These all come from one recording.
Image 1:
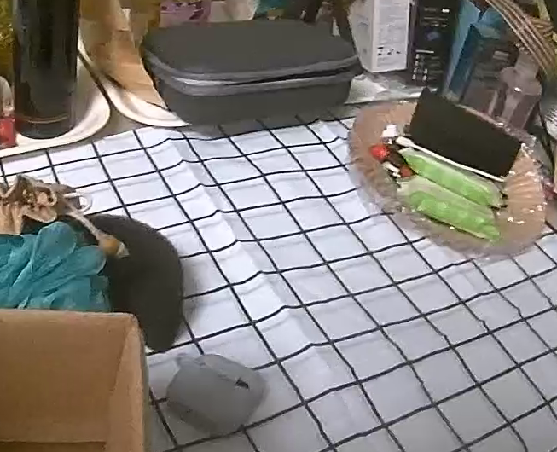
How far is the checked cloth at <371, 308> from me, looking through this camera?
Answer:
514 mm
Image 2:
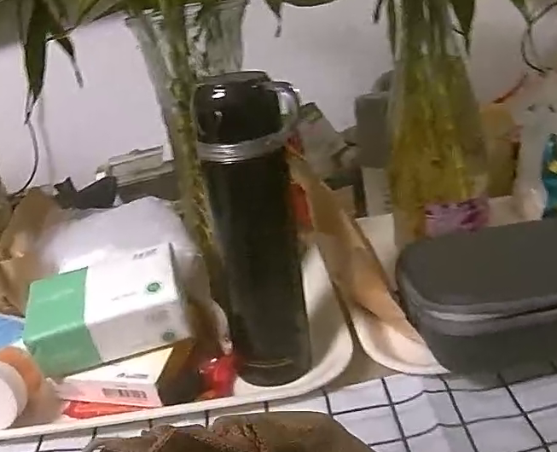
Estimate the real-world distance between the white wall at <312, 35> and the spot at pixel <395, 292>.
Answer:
680 mm
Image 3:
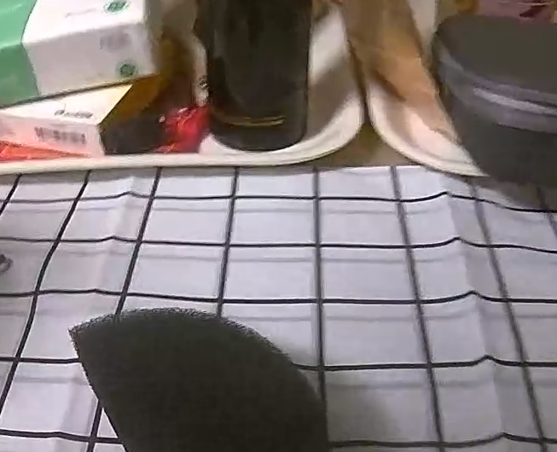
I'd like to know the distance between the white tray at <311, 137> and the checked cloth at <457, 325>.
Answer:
171 mm
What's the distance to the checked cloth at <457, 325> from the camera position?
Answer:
286 mm
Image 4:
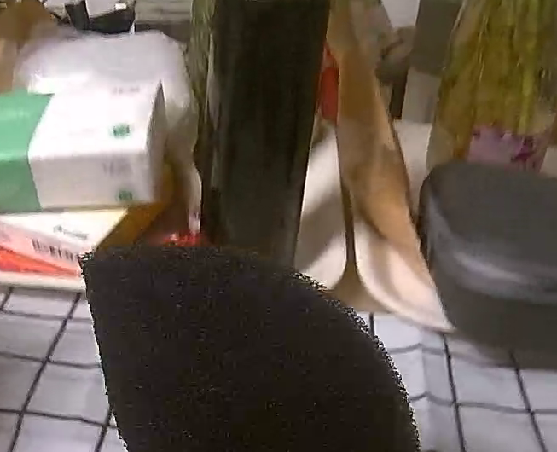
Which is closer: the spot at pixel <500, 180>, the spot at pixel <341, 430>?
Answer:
the spot at pixel <341, 430>
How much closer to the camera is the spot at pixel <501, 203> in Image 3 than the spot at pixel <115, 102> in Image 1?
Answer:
299 mm
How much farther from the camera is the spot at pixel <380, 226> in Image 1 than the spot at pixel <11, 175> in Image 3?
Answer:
215 mm
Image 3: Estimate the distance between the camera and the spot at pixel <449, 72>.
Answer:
350 mm
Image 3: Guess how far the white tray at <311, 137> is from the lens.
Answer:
409 mm
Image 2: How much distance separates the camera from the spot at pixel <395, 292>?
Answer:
507 mm
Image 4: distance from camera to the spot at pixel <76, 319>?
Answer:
375 mm
